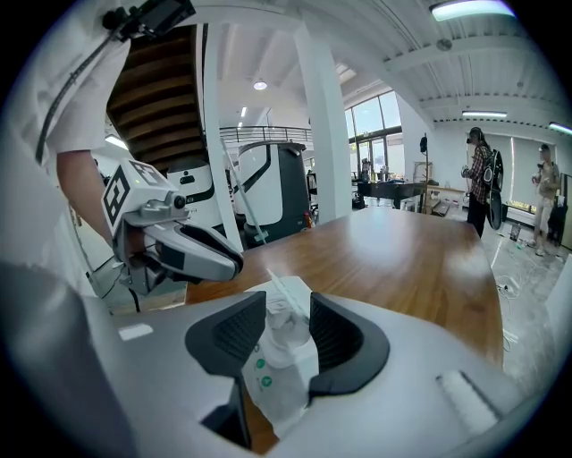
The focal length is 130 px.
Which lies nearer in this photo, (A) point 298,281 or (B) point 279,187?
(A) point 298,281

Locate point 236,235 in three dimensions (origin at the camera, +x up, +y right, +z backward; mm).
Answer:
(-70, -400, -1007)

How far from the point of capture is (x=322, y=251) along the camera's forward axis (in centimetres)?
37.3

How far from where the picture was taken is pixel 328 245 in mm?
402

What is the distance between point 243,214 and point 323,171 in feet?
4.557

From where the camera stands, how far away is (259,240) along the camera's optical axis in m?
1.126

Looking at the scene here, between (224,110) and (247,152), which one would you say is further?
(224,110)

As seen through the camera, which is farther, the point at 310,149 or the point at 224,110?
the point at 310,149

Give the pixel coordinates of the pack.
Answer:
(287, 367)

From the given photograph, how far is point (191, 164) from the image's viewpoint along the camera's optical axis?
1261mm

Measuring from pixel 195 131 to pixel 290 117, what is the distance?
5974 mm

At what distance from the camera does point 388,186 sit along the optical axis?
1076mm

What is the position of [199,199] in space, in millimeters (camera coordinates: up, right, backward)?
(309, -1020, -1385)

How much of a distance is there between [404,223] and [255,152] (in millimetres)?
1261

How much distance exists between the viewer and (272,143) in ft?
3.826

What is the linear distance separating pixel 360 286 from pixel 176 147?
113.18 inches

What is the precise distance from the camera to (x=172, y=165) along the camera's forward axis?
1.185m

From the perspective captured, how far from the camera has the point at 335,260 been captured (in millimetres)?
322
